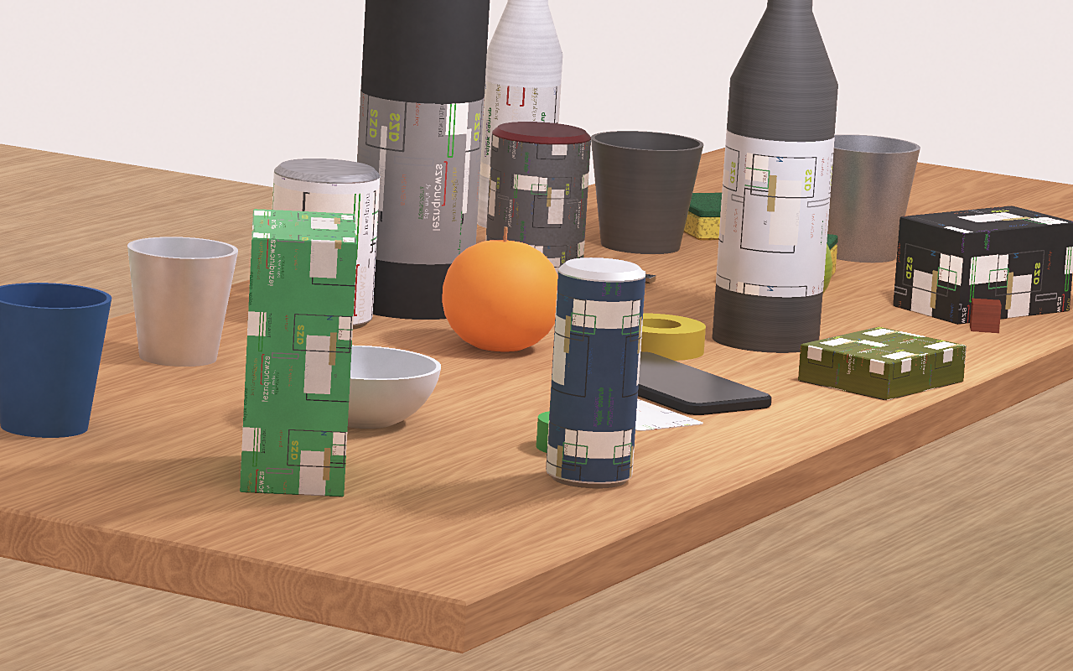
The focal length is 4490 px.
Looking at this photo, what's the depth of the phone located at (694, 388)? -> 2.98 m
From where the camera sits, does the block located at (985, 315) lie nearer than the cup located at (49, 356)? Answer yes or no. -> no
Estimate the camera's range to point (158, 357). -> 2.99 m
Is point (393, 605) more distant from the camera than 2 m? Answer yes or no. -> yes
Find the depth of point (548, 289). -> 3.07 m
